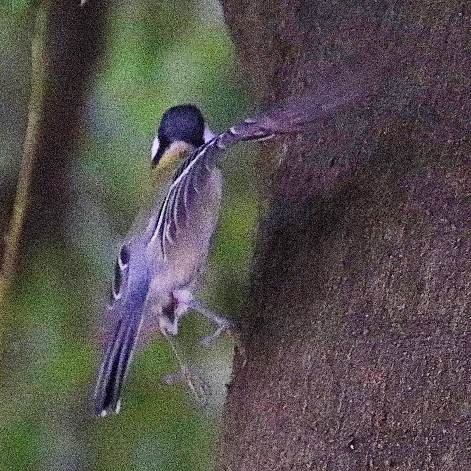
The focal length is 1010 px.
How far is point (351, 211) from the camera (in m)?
0.40
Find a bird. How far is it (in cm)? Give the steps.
Location: (194, 222)
Edge pixels: (92, 406), (346, 67)
Size in the image = √((346 − 92)² + (406 − 67)²) = 424 px
True size ≈ 17.0 cm
Depth = focal length × true size ÷ size in the image = 1010 × 17.0 ÷ 424 = 40.5 cm
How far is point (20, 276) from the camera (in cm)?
52.6
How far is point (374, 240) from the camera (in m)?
0.39
